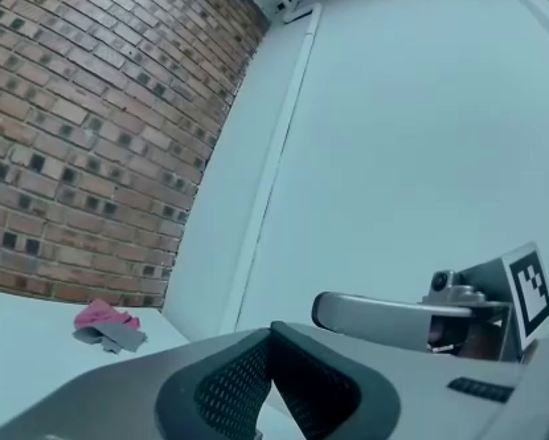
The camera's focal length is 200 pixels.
How far does the camera sit from point 128,93? (Unit: inches)
21.5
Which has the larger distance to the camera, point 123,229 or point 230,316?
point 123,229
Estimate how far from the lens point 355,90 is. (Unit: inches)
20.9
Give me the direct distance from point 128,93 to point 357,194. (Unit: inches)
31.8
Range to point 107,184? (Unit: inches)
21.4
In the actual world, point 107,184 is how far from point 163,84? (Unit: inches)
17.4
Estimate the camera's range to point 163,84. (Unit: inches)
25.1
